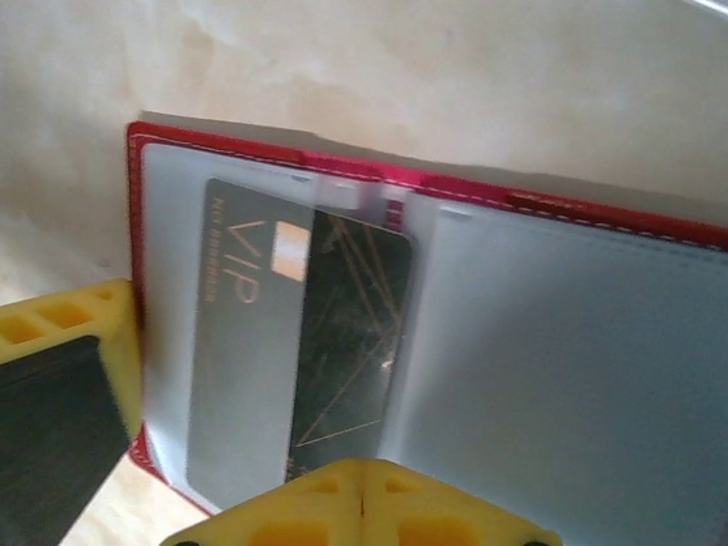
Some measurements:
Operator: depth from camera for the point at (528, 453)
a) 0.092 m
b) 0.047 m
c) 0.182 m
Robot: a
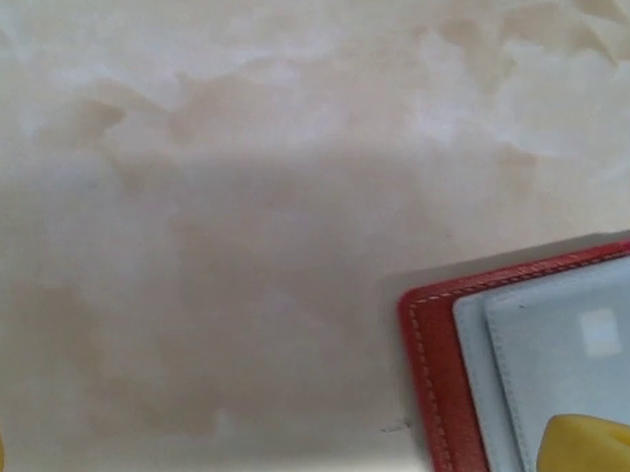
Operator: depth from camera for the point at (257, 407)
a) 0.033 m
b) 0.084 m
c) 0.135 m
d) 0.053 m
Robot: c
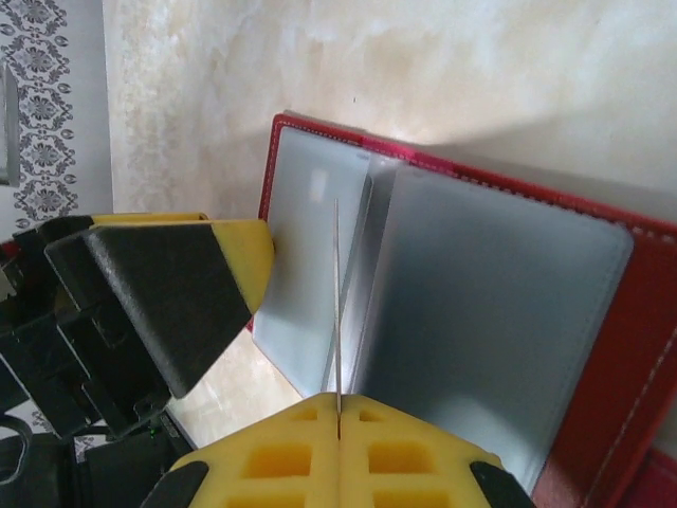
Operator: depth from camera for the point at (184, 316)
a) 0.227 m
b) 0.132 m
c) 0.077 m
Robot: b
